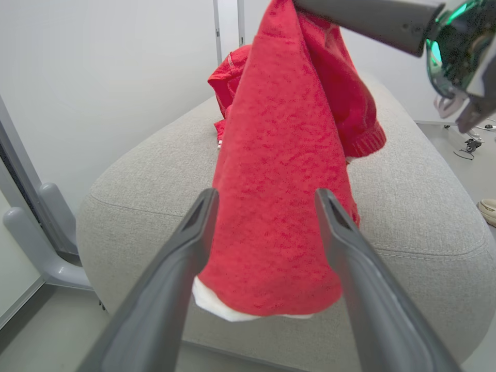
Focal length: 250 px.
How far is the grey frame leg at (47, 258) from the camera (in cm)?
47.8
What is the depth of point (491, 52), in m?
0.091
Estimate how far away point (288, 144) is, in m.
0.144
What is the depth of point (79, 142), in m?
0.585
